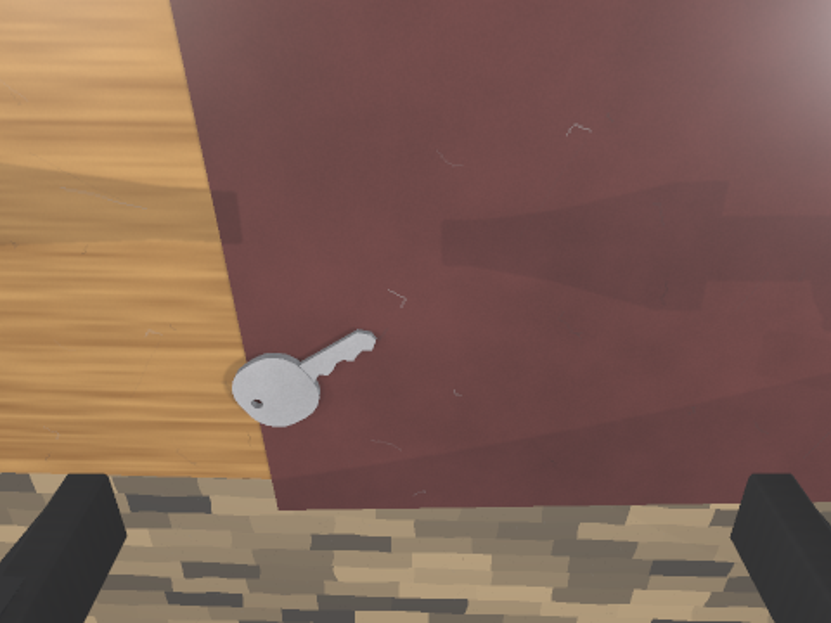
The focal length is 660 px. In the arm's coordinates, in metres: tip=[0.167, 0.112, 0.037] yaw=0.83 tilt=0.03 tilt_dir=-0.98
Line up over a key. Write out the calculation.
Key: at (291, 379)
Spot straight below the gripper: (425, 228)
Gap right in the image ≈ -0.044 m
Gap up in the image ≈ -0.053 m
Image right, in the arm's axes = (cos(yaw), sin(yaw)) = (cos(0.83), sin(0.83)) = (0.675, 0.738)
Image up, in the arm's axes = (-sin(yaw), cos(yaw)) = (-0.738, 0.675)
Move = gap right × image right + gap up × image up = -0.044 × (0.675, 0.738) + (-0.053) × (-0.738, 0.675) = (0.009, -0.068) m
Goal = tip + move = (0.167, 0.112) + (0.009, -0.068) = (0.176, 0.044) m
Length of the move = √(0.009² + (-0.068)²) = 0.069 m
Lined up already (within 0.02 m)? 0.069 ≥ 0.02, so no
